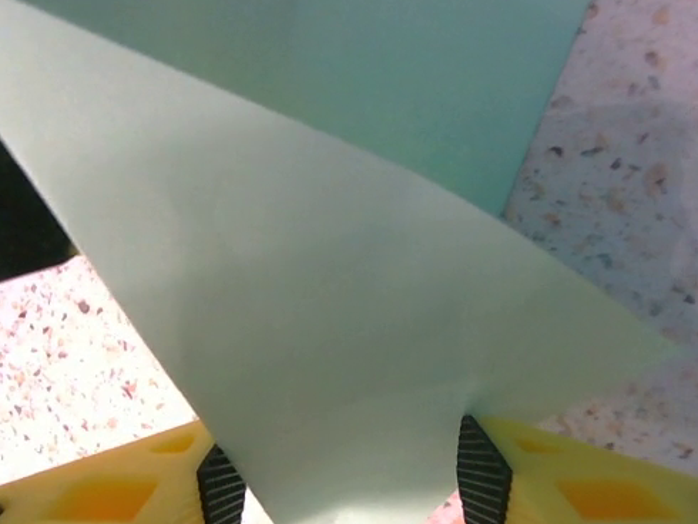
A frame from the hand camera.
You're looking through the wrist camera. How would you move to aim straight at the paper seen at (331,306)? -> 3 millimeters left / 28 millimeters up
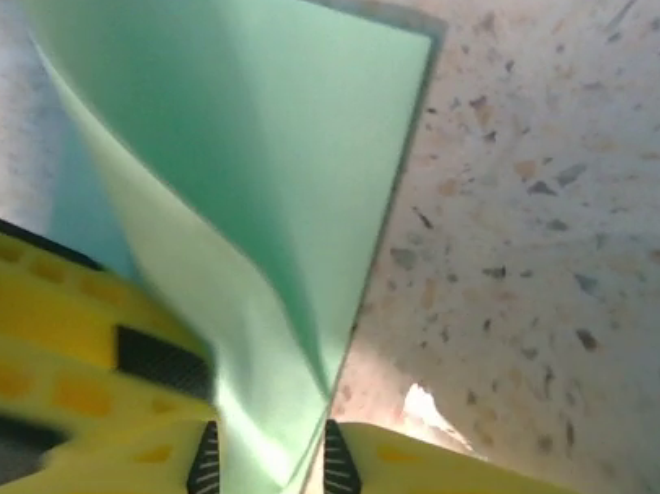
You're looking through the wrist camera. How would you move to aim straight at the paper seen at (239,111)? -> 6 millimeters left / 38 millimeters up
